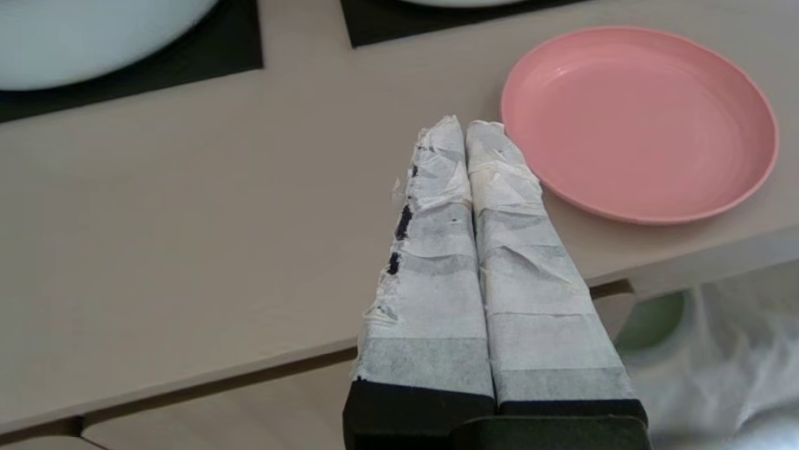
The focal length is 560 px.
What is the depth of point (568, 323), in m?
0.082
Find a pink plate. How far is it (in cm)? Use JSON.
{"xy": [641, 122], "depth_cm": 44.0}
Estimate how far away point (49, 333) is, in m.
0.371
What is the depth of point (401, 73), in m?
0.498
